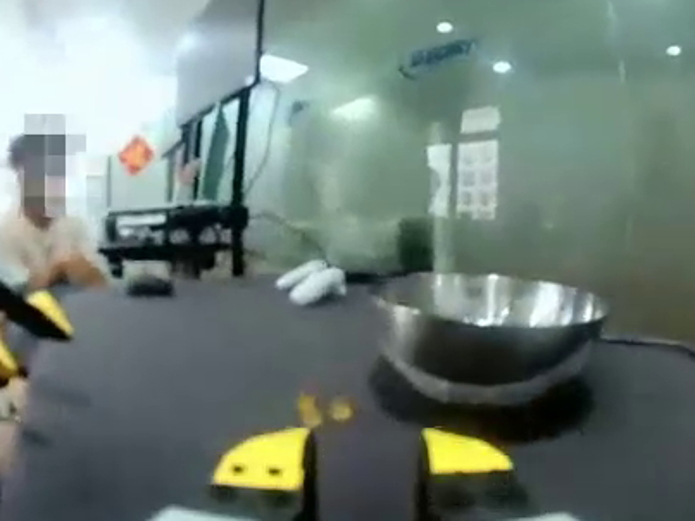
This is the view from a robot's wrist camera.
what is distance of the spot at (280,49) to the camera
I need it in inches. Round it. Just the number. 52
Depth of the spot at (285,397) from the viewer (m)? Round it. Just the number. 0.29
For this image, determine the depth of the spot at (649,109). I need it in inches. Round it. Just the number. 15
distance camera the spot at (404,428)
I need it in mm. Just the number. 242
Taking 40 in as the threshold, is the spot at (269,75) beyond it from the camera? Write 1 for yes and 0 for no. 1
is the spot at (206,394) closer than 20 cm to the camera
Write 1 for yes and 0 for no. 0
